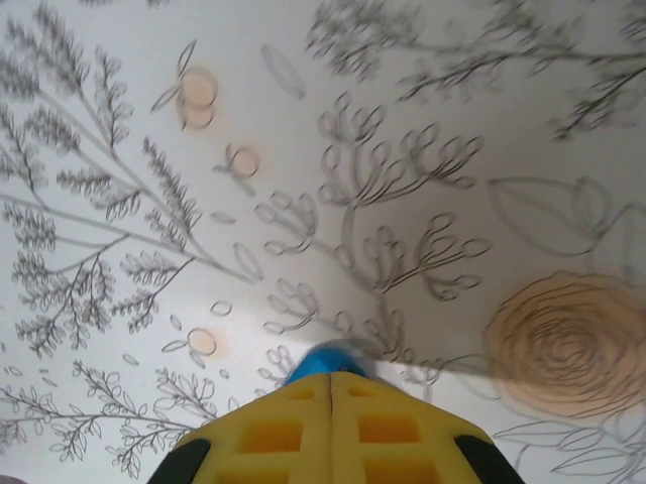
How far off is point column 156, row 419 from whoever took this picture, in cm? 12.9 cm
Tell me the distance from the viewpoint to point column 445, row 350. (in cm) 9.9 cm
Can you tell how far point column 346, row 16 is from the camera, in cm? 8.2 cm
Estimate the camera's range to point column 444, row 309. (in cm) 9.6 cm
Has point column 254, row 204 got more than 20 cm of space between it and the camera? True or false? false
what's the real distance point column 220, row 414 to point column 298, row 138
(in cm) 8.8 cm
